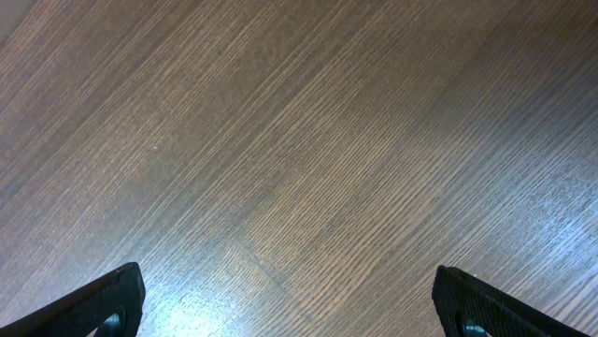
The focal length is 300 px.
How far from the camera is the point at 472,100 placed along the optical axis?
0.241m

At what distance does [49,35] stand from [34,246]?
19.7 cm

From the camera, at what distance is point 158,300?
0.257 metres

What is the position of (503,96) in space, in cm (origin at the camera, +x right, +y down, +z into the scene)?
(16.4, -5.6, 23.9)

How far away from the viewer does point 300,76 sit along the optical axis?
257mm

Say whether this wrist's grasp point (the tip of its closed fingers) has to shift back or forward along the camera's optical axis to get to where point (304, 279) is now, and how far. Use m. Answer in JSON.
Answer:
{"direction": "forward", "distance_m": 0.151}

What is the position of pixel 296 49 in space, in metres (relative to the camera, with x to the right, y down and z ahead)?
(0.000, -0.101, 0.258)

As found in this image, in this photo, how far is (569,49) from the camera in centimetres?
23.6

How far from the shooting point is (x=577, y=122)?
232 millimetres

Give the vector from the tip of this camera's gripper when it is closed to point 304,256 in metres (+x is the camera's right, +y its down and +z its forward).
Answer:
(0.007, 0.037, 0.152)

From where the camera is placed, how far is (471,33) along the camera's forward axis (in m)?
0.244

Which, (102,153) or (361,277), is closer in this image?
(361,277)

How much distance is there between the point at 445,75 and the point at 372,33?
0.069 metres

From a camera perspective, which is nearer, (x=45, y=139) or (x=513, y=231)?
(x=513, y=231)

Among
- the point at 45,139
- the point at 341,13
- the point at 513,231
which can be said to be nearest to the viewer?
the point at 513,231

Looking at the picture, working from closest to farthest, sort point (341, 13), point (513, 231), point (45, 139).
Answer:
point (513, 231) → point (341, 13) → point (45, 139)

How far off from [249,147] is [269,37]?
0.096 m

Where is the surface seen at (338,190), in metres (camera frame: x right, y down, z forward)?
(0.035, 0.019, 0.247)

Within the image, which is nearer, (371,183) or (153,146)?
(371,183)

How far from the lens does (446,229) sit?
23.7 cm

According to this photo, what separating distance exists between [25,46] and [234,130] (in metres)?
0.221

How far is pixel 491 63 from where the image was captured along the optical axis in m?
0.241

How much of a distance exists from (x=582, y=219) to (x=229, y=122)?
0.287 m

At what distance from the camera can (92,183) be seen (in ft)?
0.886

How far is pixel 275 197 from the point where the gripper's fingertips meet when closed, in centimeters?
15.9

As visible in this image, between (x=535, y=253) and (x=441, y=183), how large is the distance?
0.284 ft

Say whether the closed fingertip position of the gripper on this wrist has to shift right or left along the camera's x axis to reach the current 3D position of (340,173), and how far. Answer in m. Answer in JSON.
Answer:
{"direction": "right", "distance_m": 0.036}
